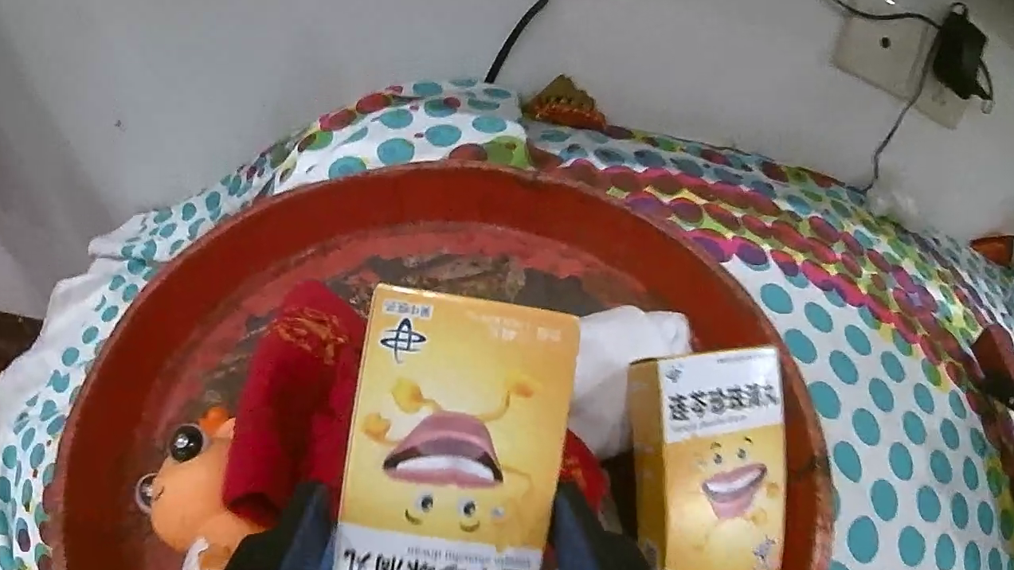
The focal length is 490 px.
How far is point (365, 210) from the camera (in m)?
0.28
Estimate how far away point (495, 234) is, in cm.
27.9
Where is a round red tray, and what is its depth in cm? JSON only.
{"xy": [478, 230], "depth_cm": 28.1}
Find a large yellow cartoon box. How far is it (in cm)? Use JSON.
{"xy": [465, 388], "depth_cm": 11.2}
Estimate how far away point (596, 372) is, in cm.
16.7
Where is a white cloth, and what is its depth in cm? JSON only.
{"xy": [615, 337], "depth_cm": 17.7}
